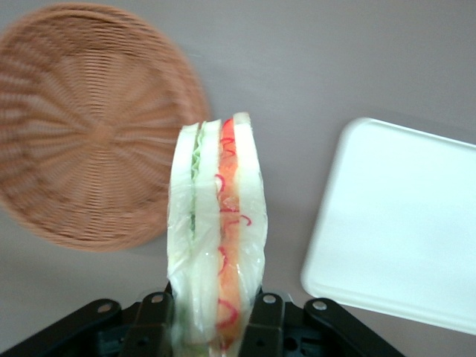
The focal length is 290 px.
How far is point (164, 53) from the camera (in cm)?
32.6
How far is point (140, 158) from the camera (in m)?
0.387
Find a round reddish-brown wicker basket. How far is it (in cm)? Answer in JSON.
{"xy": [88, 127], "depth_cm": 38.4}
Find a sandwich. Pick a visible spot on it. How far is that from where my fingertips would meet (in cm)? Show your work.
Where the fingertips would meet: at (218, 274), depth ~ 16.3 cm
Sandwich: at (216, 230), depth ~ 14.1 cm
Forward = object depth - fingertip depth = 14.1 - 16.3 = -2.2 cm
Right of the fingertips ~ 0.1 cm
Down from the fingertips ~ -2.9 cm
Straight-line distance = sqrt(forward**2 + right**2 + down**2) = sqrt((-2.2)**2 + 0.1**2 + (-2.9)**2) = 3.6 cm
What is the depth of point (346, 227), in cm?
40.9
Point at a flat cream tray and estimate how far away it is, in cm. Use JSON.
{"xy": [405, 223], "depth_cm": 40.8}
